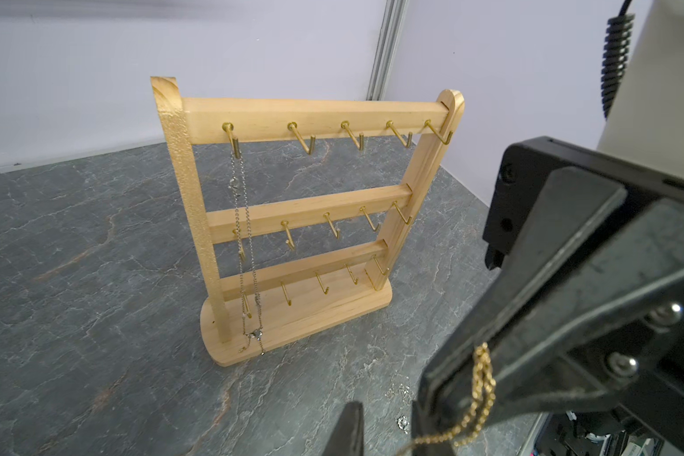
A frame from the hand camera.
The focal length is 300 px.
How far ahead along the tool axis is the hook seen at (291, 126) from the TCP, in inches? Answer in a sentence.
Moving straight along its axis, the tool tip reaches the level of the hook seen at (291, 126) after 6.1 in.

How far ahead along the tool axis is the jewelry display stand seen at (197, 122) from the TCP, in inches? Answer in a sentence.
Moving straight along its axis, the tool tip reaches the level of the jewelry display stand seen at (197, 122) after 5.0 in.

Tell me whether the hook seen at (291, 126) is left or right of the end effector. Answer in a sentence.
Relative to the end effector, the hook seen at (291, 126) falls on the left.

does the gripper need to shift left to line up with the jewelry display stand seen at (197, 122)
yes

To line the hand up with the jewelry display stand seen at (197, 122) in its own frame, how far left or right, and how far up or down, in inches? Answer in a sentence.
To line the gripper up with the jewelry display stand seen at (197, 122) in its own frame, it should move 4.3 in left and 2.8 in up.

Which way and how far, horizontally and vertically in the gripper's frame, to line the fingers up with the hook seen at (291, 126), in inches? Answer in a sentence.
To center the hook seen at (291, 126) on the tool axis, the gripper moves 2.4 in left and 2.6 in up.

